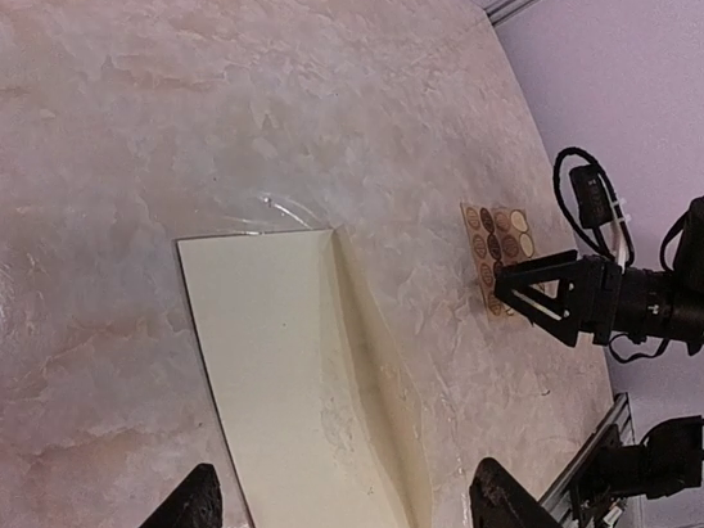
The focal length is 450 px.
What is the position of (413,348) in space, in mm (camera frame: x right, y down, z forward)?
(43, 60, 317)

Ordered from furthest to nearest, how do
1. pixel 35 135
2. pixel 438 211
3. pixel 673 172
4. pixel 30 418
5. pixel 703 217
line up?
pixel 673 172, pixel 438 211, pixel 703 217, pixel 35 135, pixel 30 418

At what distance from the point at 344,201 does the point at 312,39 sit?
0.15m

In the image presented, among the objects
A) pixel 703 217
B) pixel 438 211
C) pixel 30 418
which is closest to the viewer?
pixel 30 418

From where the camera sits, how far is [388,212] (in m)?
0.34

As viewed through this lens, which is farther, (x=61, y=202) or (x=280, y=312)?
(x=280, y=312)

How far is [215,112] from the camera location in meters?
0.26

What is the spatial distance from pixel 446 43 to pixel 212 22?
14.05 inches

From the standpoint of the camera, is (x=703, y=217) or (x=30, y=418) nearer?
(x=30, y=418)

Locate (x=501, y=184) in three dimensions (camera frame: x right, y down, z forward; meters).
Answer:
(0.173, -0.091, 0.500)

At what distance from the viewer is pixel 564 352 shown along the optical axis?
0.50 metres

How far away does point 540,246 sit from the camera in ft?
1.75

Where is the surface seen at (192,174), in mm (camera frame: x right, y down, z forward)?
(-87, -49, 235)

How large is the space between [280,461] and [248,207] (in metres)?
0.14

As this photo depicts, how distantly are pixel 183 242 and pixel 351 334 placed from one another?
117 mm

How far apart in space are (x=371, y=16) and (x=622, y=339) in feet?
2.05

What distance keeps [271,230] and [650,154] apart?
650mm

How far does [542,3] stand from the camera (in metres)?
0.71

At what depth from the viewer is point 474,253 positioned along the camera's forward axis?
1.350ft

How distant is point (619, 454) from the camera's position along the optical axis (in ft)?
1.54

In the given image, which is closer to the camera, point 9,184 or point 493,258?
point 9,184

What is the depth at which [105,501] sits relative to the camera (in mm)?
157

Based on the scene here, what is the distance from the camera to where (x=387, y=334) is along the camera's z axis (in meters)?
0.30
